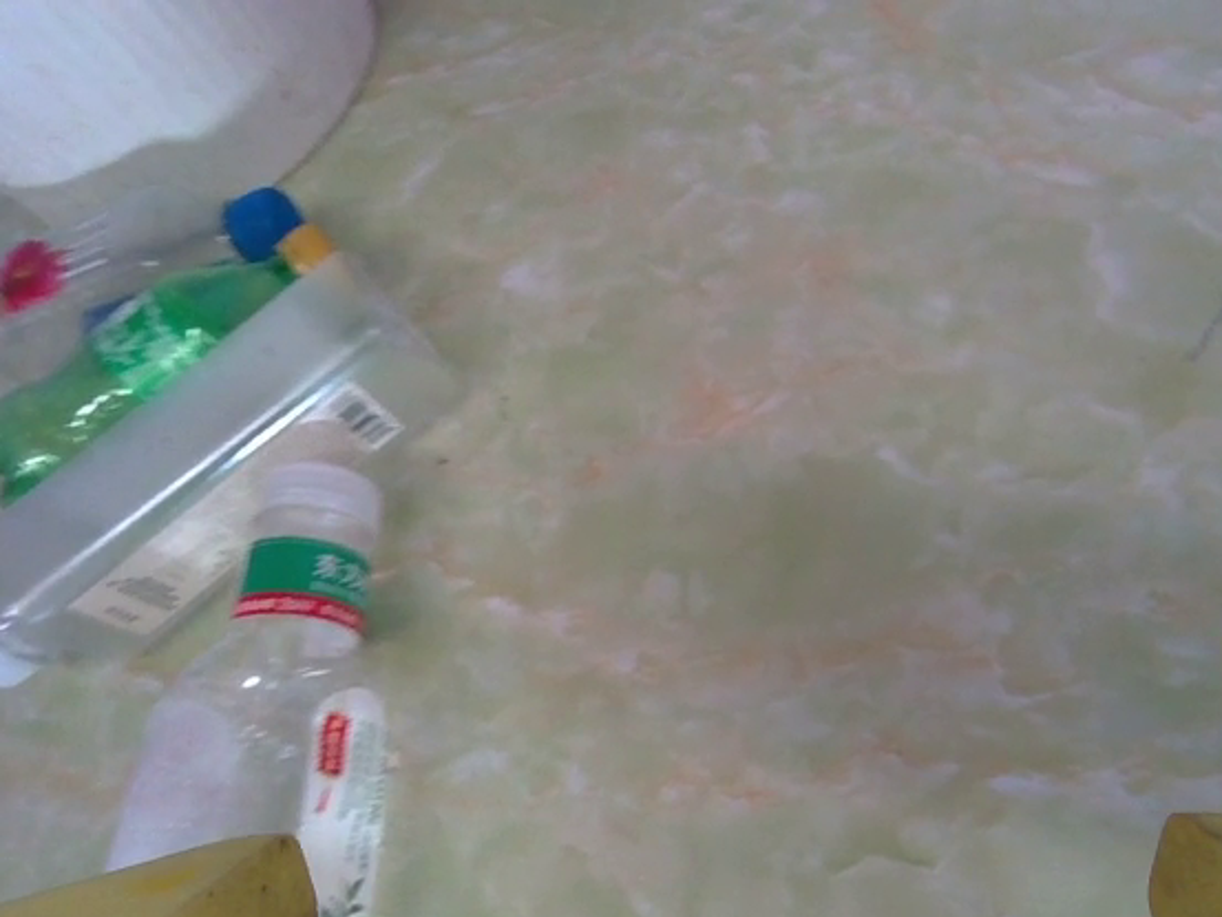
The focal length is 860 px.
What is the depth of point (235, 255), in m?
0.382
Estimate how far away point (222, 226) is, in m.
0.391
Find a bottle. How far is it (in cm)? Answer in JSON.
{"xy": [268, 739], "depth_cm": 25.2}
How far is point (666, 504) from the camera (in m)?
0.302
